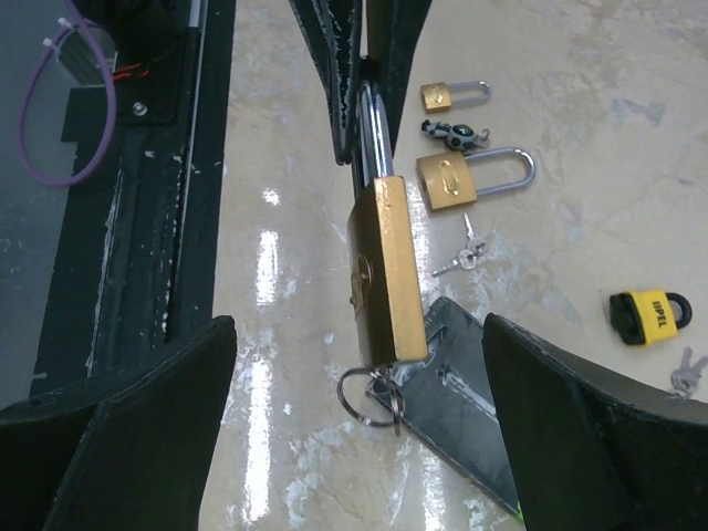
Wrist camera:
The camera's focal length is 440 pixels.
Quick one: lateral offset from the jaws to the key at (466, 260)? Answer in a sentence.
In the left-right direction, the key at (466, 260) is displaced from the claw by 9.9 centimeters to the right.
Please say distance from gripper finger tip until the brass padlock at (446, 174). Reply in plain English.
Distance from the fingertips to the brass padlock at (446, 174): 30.5 centimeters.
Distance from the jaw tips to the key at (466, 260) along the approach axis? Answer in a sentence.
The axial distance from the jaws to the key at (466, 260) is 19.0 centimeters.
